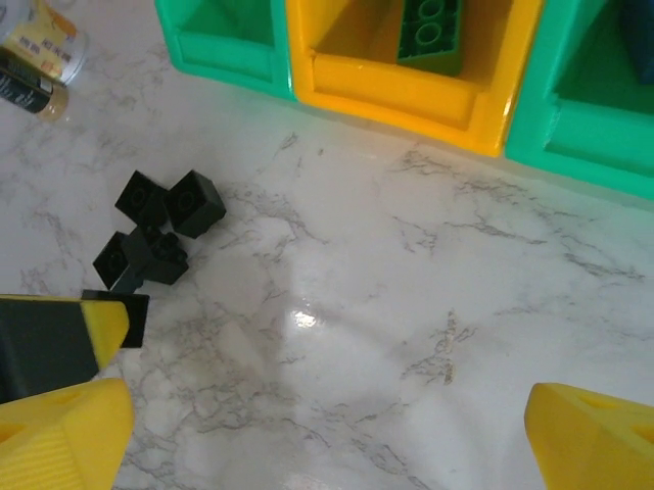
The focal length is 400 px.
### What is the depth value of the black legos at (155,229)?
Roughly 0.269 m

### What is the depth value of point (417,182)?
Roughly 0.221 m

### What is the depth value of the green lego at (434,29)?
Roughly 0.211 m

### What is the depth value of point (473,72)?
Roughly 0.218 m

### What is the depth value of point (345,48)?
Roughly 0.235 m

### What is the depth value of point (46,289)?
Roughly 0.344 m

